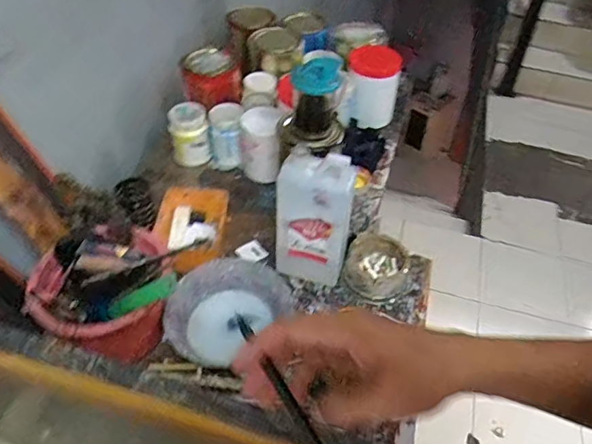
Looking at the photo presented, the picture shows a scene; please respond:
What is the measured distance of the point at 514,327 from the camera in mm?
1647

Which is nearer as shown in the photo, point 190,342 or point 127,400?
point 127,400

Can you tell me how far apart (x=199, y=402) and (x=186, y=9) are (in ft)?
3.101

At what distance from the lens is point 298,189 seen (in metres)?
0.637

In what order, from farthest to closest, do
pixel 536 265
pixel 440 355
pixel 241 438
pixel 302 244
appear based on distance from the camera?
pixel 536 265 > pixel 302 244 > pixel 241 438 > pixel 440 355

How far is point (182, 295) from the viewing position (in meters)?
0.686

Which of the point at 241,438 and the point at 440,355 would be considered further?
the point at 241,438

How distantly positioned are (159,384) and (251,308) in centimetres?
23.1

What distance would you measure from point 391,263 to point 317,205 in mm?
182

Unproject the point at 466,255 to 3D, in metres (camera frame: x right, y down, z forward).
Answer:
(0.649, 0.126, 1.872)

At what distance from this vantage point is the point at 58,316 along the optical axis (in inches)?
22.13

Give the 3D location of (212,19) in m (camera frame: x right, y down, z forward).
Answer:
(-0.197, -0.482, 1.180)

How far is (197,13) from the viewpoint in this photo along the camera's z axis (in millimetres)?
1149

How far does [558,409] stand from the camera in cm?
36.1

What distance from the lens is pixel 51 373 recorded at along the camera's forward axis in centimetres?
49.8

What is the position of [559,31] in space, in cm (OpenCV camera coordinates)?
(131.5, -95.0, 236.2)

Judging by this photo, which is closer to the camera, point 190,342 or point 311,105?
point 190,342

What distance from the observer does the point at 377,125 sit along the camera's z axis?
1029mm

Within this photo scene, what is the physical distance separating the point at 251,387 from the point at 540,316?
152.0cm

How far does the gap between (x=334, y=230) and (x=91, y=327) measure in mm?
308

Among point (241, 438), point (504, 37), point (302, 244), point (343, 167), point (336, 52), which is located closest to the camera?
point (241, 438)

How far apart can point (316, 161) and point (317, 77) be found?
0.155 meters

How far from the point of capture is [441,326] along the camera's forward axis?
5.576 ft
